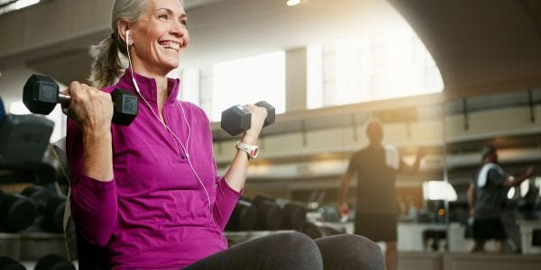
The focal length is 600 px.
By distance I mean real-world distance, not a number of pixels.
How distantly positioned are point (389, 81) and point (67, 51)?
10.6 ft

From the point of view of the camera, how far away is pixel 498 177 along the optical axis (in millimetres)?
4484

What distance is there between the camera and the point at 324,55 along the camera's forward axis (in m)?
5.10

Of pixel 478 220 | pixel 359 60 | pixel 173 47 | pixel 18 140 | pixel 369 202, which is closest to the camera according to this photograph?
pixel 173 47

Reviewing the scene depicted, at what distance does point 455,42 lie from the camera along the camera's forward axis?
13.0ft

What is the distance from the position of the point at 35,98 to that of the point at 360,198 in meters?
3.04

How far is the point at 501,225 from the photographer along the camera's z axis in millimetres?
4434

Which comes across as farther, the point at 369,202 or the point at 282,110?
the point at 282,110

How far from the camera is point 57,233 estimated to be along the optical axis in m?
2.82

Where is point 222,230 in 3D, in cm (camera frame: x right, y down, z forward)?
(-10, 20, 127)

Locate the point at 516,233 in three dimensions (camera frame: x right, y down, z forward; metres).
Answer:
(1.79, 0.72, 4.39)

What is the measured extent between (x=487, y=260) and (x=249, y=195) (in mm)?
2461

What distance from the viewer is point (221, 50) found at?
385 cm

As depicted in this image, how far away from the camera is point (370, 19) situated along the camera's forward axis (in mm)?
4258

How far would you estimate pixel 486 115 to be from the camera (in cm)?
469

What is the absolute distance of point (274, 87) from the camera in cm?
422

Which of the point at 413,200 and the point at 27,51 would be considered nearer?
the point at 27,51

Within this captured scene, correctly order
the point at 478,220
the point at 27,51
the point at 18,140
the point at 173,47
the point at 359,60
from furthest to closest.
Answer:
the point at 359,60 → the point at 478,220 → the point at 18,140 → the point at 27,51 → the point at 173,47

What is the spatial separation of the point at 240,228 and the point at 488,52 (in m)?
2.11

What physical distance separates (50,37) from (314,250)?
207 cm

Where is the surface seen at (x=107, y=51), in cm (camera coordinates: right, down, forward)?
(-33, -17, 121)

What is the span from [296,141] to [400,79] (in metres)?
1.21

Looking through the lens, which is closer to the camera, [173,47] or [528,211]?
[173,47]
